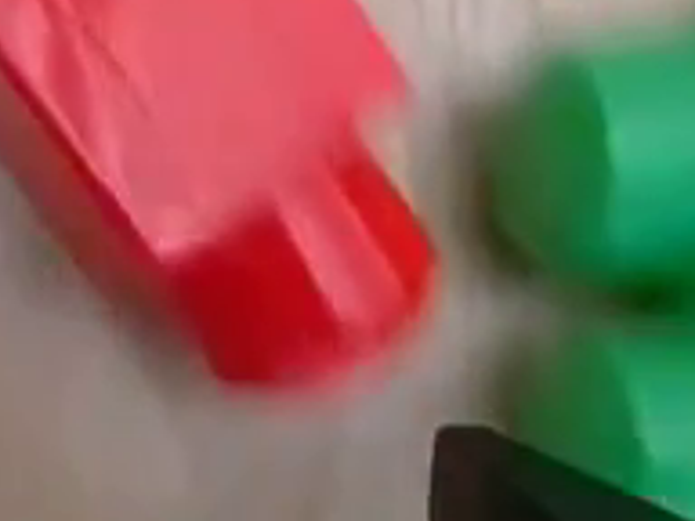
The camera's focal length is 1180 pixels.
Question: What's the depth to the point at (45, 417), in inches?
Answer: 5.1

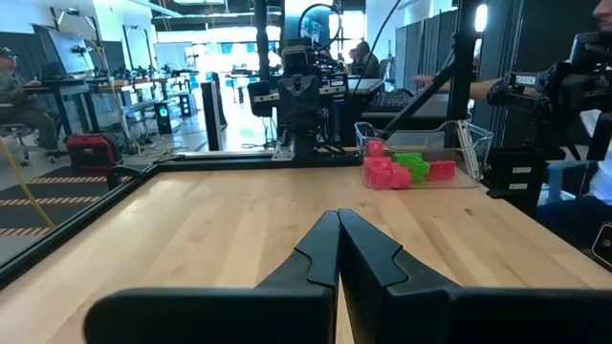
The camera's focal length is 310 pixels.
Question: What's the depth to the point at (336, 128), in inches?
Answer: 44.8

